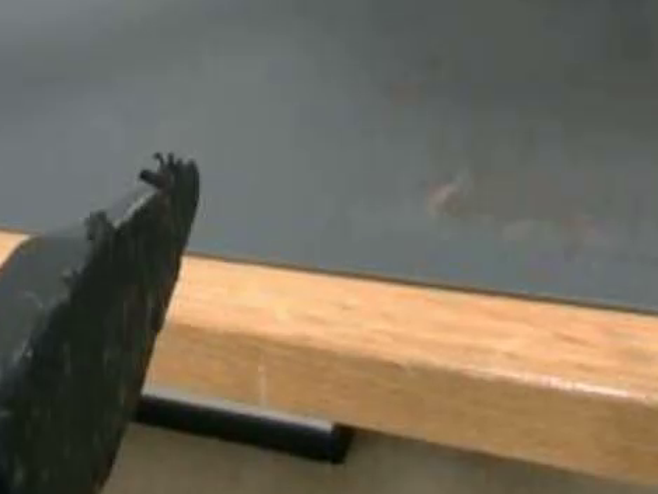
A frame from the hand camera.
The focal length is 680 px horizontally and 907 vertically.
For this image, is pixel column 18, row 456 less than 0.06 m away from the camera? No.
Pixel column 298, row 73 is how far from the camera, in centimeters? Depth: 38.4 cm.
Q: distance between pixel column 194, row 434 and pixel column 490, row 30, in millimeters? Straight line: 1110 mm.
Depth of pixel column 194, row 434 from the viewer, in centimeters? Close to 138.8 cm.
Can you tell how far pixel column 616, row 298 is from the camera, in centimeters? The depth is 22.2 cm.
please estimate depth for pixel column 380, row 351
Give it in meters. Close to 0.230 m.
